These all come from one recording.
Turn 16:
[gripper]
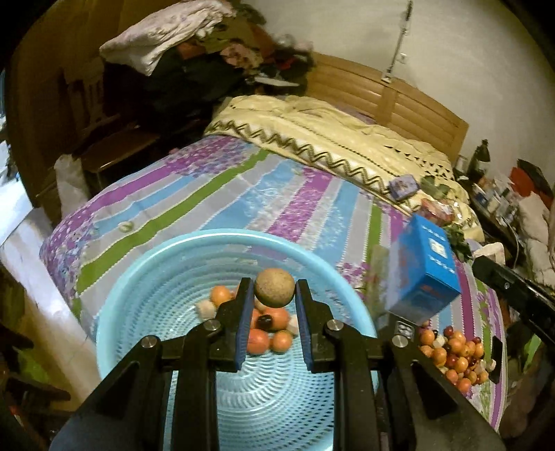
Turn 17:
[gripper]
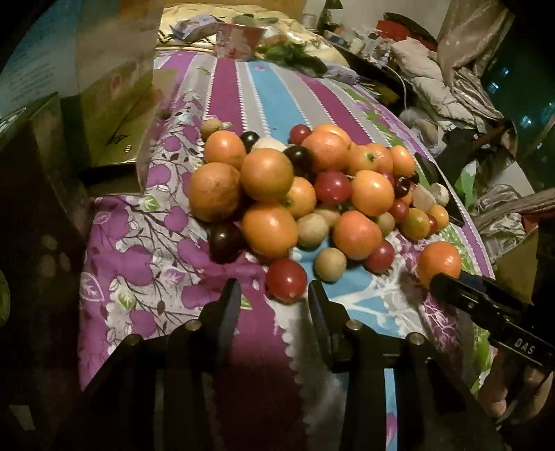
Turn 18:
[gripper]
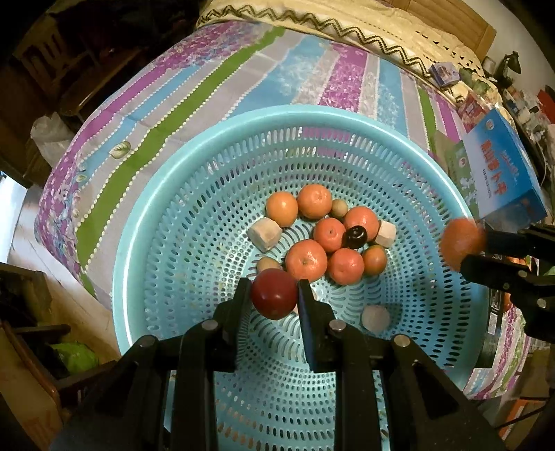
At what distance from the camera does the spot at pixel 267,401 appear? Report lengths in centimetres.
16.5
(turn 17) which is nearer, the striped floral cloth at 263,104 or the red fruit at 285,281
red fruit
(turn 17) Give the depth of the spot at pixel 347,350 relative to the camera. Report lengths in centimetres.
6.4
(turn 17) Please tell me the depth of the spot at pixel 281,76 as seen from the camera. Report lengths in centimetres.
37.0
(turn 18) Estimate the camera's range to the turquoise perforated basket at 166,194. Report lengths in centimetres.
15.0
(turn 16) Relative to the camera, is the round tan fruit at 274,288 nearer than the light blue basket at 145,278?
Yes.
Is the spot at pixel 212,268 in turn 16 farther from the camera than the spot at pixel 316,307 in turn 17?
Yes.
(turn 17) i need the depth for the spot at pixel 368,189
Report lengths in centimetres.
14.9
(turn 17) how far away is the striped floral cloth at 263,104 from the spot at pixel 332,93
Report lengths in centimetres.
22.2
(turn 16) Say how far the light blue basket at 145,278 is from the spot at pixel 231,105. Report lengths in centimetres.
104.3
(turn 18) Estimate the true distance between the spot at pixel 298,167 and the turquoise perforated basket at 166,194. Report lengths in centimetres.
14.7
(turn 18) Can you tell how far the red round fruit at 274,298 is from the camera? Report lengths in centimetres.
10.5
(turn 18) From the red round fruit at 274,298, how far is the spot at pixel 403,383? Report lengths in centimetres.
7.4
